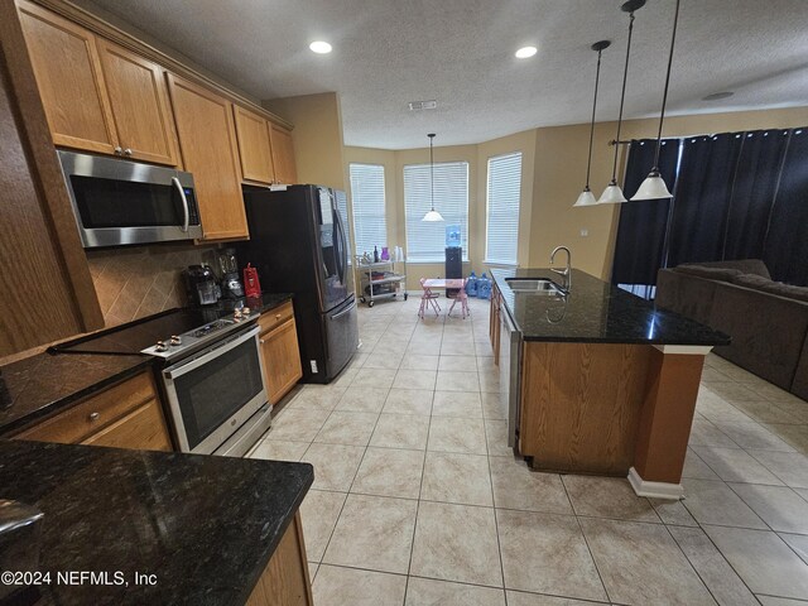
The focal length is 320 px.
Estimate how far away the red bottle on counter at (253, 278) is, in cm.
255.7
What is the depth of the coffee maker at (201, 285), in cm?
230.9
